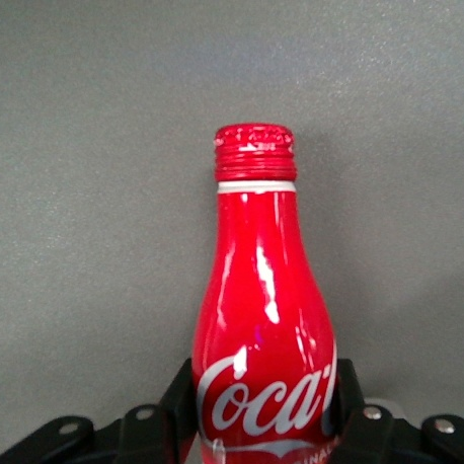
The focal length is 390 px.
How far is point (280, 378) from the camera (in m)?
0.117
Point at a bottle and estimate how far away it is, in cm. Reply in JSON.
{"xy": [264, 341], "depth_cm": 11.7}
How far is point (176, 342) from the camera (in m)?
0.166
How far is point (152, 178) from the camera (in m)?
0.160
